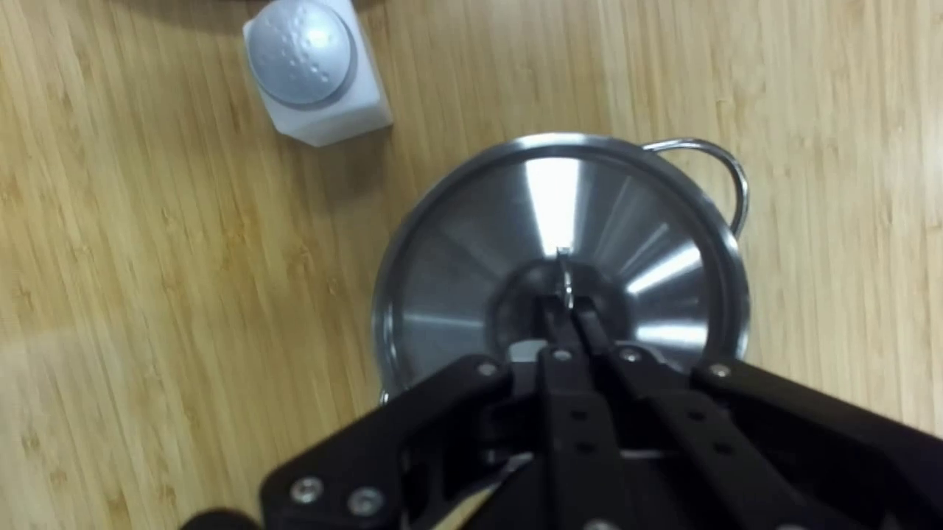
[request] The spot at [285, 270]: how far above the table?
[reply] 0.0 in
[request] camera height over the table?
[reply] 9.1 in
